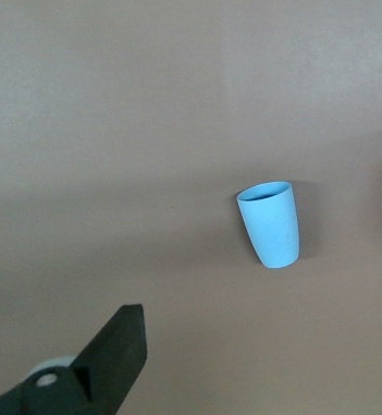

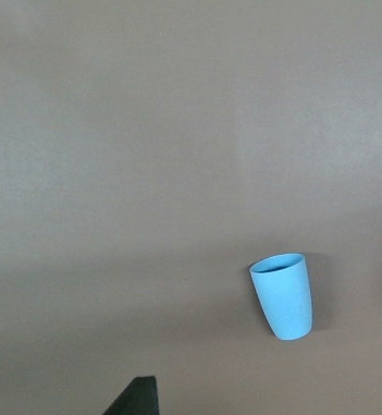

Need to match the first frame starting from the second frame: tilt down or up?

down

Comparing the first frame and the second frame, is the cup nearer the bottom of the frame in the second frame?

yes

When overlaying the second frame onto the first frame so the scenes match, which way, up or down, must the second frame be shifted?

up

